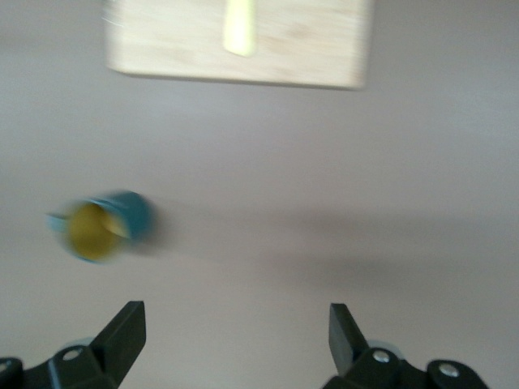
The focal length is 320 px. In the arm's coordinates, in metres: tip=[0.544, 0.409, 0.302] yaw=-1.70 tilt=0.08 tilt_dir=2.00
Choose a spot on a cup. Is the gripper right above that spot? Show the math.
Cup: at (94, 226)
Spot straight below the gripper: (265, 203)
Offset right in the picture: about -0.242 m
Offset up in the picture: about -0.026 m
Picture right, in the arm's axes = (cos(yaw), sin(yaw)) = (cos(-1.70), sin(-1.70)) = (-0.129, -0.992)
Picture up, in the arm's axes = (-sin(yaw), cos(yaw)) = (0.992, -0.129)
Move = offset right * picture right + offset up * picture up = -0.242 * (-0.129, -0.992) + (-0.026) * (0.992, -0.129) = (0.005, 0.243) m
Target = tip + move = (0.544, 0.409) + (0.005, 0.243) = (0.549, 0.652) m
Distance to move = sqrt(0.005^2 + 0.243^2) = 0.243 m
Lined up (within 0.02 m)? 0.243 >= 0.02, so no
